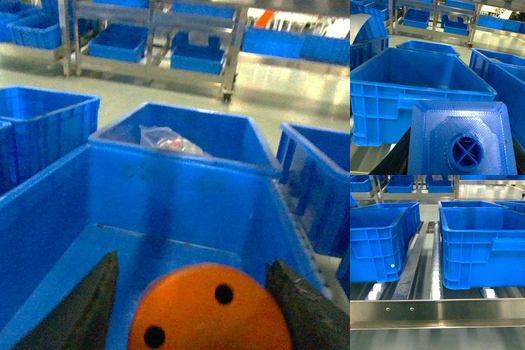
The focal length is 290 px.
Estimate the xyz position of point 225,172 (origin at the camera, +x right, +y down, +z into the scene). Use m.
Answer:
(0.084, -0.004, 0.498)

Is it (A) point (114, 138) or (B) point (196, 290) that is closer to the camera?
(B) point (196, 290)

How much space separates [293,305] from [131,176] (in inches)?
18.02

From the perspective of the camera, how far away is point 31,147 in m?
0.631

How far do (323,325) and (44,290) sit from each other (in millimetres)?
421

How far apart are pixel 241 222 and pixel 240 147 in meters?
0.438

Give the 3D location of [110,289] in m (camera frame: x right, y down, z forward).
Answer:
(-0.018, 0.033, 0.081)

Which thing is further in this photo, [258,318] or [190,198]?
[190,198]

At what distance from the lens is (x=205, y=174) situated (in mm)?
503

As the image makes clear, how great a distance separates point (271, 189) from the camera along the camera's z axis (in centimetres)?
46.0

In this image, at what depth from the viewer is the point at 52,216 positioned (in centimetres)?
41.2

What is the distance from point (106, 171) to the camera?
524mm

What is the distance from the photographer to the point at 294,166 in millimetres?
781

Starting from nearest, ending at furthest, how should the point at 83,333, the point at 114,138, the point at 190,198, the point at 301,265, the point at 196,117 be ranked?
the point at 83,333
the point at 301,265
the point at 190,198
the point at 114,138
the point at 196,117

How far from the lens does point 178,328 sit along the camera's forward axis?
0.073 m

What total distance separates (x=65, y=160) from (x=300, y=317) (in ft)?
1.383

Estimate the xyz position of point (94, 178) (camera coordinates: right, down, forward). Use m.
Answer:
(-0.148, 0.006, 0.528)

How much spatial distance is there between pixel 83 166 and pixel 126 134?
0.821 feet

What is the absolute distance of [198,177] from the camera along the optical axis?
50.5 centimetres

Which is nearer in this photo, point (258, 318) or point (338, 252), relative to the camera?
point (258, 318)

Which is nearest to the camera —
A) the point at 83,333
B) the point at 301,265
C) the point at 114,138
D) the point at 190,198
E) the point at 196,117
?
the point at 83,333

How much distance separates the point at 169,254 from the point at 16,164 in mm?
376

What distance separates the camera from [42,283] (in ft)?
1.356
